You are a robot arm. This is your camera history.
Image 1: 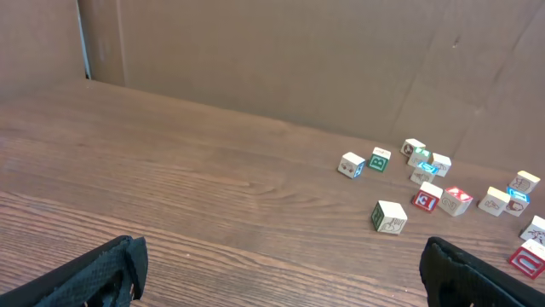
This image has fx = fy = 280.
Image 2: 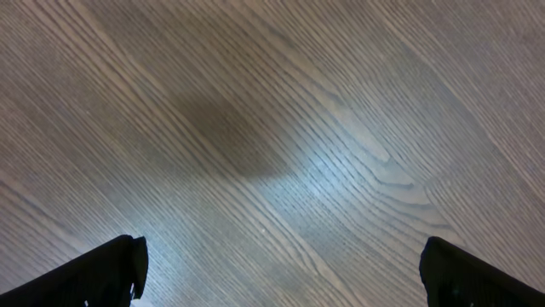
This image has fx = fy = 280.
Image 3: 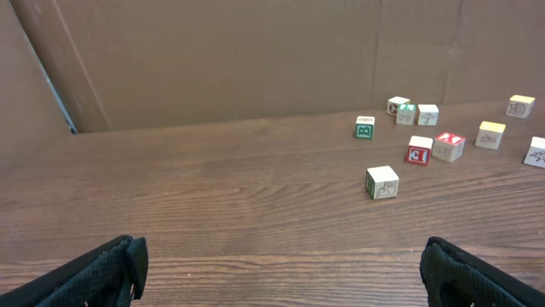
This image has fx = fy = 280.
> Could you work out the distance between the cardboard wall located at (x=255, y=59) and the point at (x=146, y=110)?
around 29.8 centimetres
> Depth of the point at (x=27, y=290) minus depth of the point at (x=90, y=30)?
around -51.5 centimetres
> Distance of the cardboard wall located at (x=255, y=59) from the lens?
around 57.5 centimetres
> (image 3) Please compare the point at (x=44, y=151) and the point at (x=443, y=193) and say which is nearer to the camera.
the point at (x=443, y=193)
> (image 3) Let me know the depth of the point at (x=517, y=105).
around 49.1 centimetres
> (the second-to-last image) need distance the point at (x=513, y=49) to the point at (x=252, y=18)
around 26.4 centimetres
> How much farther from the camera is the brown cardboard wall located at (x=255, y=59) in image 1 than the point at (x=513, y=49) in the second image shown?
30.6 centimetres
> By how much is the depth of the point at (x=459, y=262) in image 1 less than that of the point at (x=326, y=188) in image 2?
20.8 centimetres
